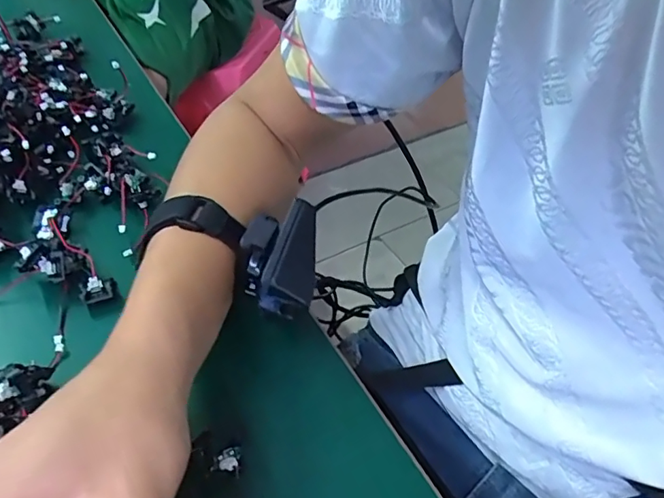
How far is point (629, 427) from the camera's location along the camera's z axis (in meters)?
0.329

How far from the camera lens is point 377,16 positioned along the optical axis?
0.276m

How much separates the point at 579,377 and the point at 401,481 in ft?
0.457

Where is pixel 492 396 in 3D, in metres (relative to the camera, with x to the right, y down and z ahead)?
(0.113, 0.104, 0.371)

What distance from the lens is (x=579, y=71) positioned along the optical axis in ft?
0.727

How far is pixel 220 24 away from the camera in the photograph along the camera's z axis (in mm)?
1007

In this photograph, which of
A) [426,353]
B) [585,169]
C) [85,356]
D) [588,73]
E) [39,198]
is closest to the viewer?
[588,73]

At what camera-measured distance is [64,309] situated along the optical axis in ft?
1.078

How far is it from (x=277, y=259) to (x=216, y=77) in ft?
2.803

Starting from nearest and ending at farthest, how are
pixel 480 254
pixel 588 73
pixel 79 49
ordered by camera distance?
1. pixel 588 73
2. pixel 480 254
3. pixel 79 49

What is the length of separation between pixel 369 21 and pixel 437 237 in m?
0.255

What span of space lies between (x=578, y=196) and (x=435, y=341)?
0.203 meters

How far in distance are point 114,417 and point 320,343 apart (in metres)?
0.145

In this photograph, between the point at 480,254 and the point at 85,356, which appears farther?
the point at 480,254

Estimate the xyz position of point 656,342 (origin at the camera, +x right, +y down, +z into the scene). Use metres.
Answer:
(0.187, 0.054, 0.302)

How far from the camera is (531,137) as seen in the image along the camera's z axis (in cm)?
26.5

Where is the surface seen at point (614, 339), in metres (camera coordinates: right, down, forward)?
(0.172, 0.055, 0.320)

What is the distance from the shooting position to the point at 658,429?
12.58 inches

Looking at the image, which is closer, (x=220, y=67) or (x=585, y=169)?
(x=585, y=169)

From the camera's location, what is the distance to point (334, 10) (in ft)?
0.951

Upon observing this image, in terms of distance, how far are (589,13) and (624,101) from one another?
39mm

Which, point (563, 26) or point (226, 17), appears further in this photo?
point (226, 17)

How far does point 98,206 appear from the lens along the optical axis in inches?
15.41
